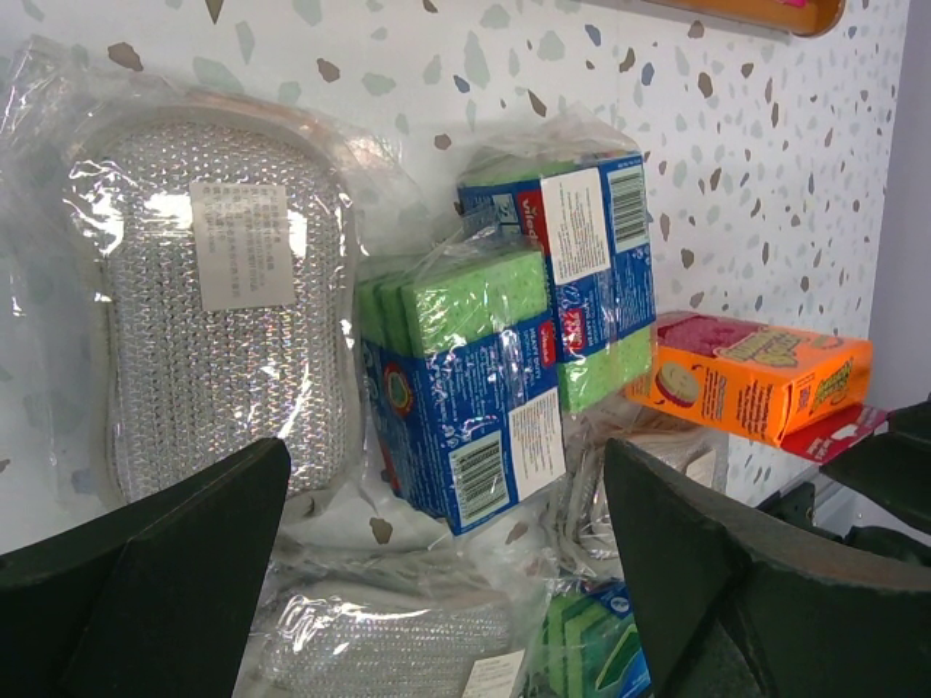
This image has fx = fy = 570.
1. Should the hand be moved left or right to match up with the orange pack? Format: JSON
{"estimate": "right"}
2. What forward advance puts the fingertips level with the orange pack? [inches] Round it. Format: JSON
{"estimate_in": 4}
